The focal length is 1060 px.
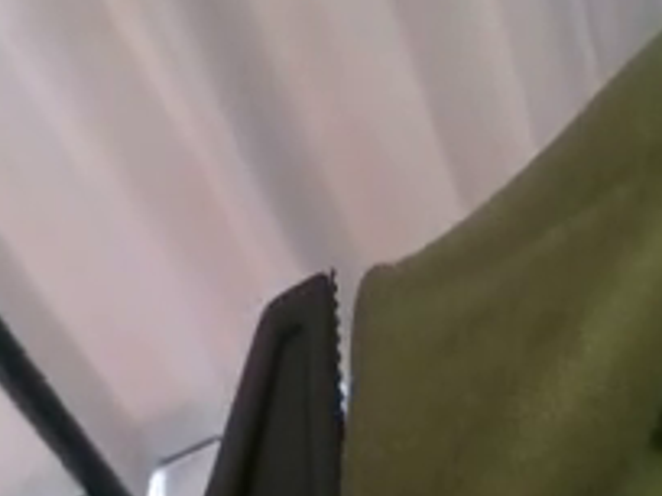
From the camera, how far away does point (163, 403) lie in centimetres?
154.3

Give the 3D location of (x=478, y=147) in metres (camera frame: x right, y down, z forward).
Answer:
(0.195, -0.131, 1.439)

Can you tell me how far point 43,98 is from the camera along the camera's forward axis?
122.1cm

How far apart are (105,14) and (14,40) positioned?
0.105m

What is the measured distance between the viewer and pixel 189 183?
4.414ft

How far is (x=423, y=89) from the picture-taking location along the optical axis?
136.4cm

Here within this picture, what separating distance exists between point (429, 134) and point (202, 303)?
384 millimetres

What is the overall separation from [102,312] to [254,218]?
247mm

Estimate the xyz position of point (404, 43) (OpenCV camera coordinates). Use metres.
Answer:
(0.087, -0.247, 1.318)

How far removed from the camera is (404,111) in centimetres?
137.6

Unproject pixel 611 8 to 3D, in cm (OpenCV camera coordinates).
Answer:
(34.1, -29.1, 133.9)

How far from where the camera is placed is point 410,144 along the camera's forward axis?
1409mm

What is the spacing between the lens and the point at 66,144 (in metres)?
1.263

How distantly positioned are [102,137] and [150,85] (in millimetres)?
88

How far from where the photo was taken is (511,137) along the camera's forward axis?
144.0cm

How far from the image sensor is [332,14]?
1271 mm
